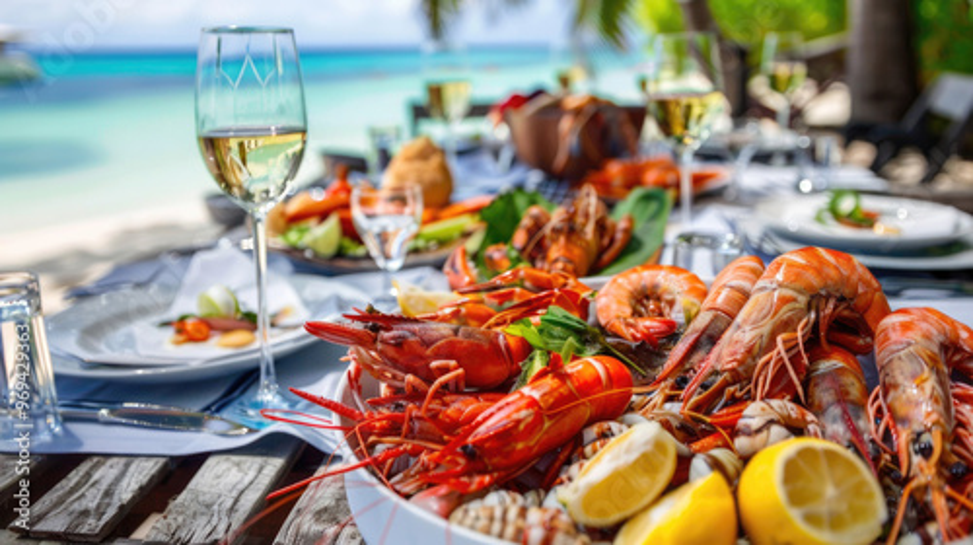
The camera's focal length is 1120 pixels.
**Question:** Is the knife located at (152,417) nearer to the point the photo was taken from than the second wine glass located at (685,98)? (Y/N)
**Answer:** Y

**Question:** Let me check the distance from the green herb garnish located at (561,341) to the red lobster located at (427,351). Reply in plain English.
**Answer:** Somewhere around 3 in.

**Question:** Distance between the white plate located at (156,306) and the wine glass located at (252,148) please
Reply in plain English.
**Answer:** Straight line: 8 in.

